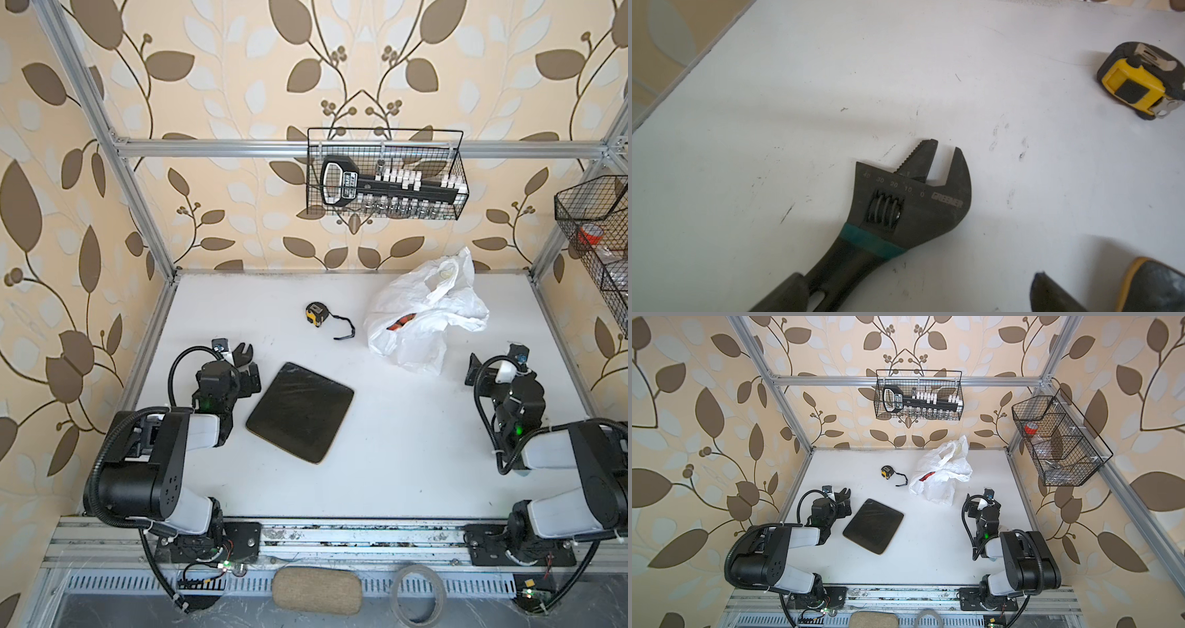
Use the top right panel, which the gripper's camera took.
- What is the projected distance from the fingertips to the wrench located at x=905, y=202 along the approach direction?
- 2.3 inches in the pointing direction.
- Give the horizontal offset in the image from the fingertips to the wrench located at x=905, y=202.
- Approximately 0.3 inches to the left.
